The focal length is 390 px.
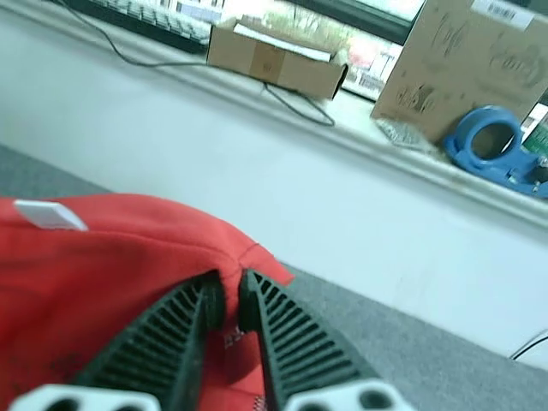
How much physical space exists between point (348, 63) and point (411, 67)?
0.308 ft

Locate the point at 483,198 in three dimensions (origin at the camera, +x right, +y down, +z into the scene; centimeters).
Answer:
(27.6, -1.0, 52.6)

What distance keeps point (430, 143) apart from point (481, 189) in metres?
0.10

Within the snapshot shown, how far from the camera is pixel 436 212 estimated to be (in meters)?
0.56

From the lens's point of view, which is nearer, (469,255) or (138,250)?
(138,250)

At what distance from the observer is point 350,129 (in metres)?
0.53

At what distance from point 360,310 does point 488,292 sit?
0.20 m

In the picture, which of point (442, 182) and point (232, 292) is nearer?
point (232, 292)

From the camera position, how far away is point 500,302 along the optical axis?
23.95 inches

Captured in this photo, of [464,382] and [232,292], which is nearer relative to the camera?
[232,292]

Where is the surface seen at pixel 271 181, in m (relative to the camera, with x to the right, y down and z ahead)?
(-0.014, -0.038, 0.598)

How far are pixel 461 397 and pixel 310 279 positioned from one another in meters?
0.26

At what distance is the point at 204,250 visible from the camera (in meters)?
0.13

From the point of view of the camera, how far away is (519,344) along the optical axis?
63.8cm

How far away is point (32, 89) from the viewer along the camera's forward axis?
2.014 ft

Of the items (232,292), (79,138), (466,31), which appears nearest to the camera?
(232,292)

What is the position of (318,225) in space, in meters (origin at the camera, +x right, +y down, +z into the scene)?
(0.062, 0.032, 0.617)

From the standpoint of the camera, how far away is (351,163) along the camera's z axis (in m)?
0.56

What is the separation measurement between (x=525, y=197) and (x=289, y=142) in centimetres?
32.8

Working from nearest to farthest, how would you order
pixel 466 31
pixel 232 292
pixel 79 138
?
pixel 232 292, pixel 466 31, pixel 79 138

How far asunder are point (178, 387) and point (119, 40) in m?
0.56

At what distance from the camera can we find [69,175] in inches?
24.16

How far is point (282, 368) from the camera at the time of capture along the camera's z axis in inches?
3.34
